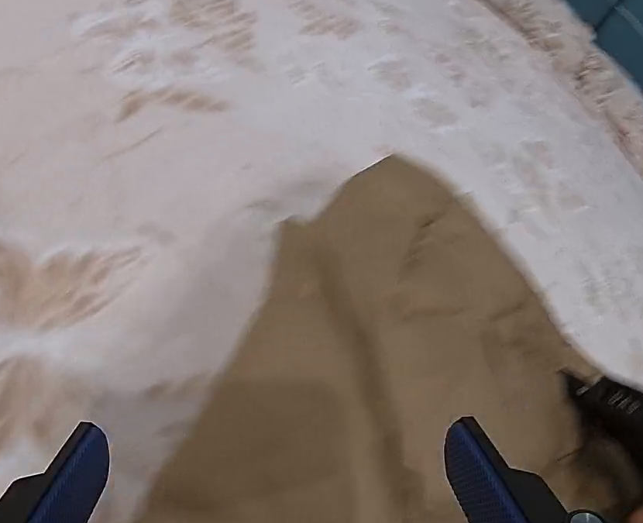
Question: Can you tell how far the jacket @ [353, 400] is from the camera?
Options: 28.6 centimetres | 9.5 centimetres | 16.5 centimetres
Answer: 16.5 centimetres

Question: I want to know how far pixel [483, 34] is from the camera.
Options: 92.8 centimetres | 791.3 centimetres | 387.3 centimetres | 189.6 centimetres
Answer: 92.8 centimetres

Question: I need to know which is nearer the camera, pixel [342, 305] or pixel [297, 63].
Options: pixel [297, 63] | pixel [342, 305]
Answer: pixel [342, 305]

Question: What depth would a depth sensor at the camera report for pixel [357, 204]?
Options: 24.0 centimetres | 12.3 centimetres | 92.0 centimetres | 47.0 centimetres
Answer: 24.0 centimetres

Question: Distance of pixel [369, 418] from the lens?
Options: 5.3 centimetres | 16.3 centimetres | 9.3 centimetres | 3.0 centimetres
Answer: 16.3 centimetres

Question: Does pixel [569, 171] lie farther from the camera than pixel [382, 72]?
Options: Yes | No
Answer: Yes

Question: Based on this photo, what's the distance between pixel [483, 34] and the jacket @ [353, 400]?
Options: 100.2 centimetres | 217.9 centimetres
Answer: 100.2 centimetres

